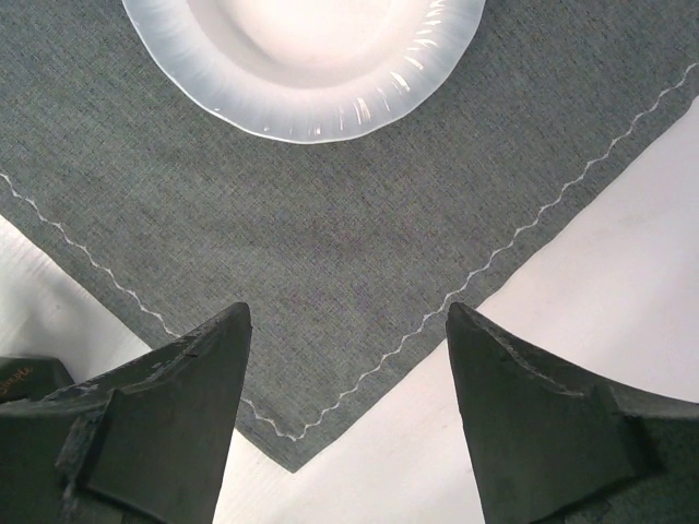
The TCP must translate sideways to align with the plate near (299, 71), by 1.2 in to the left.
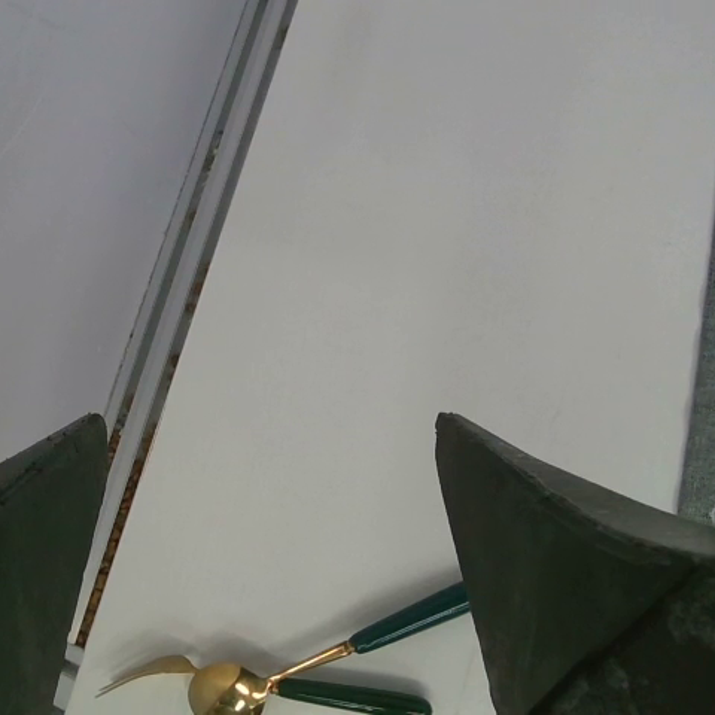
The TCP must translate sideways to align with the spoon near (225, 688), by 1.1 in to the left.
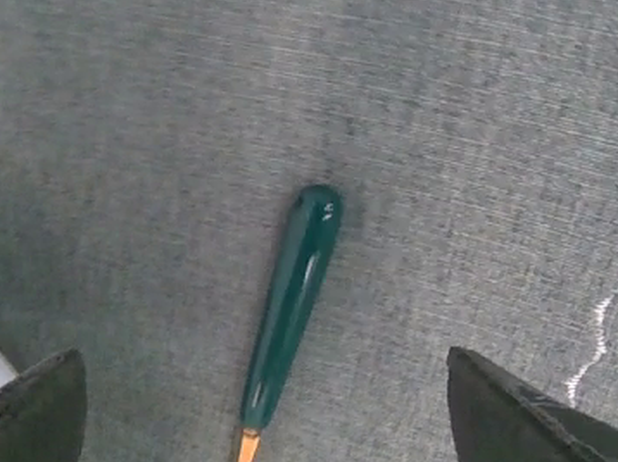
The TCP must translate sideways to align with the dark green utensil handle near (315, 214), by 0.6 in to the right.
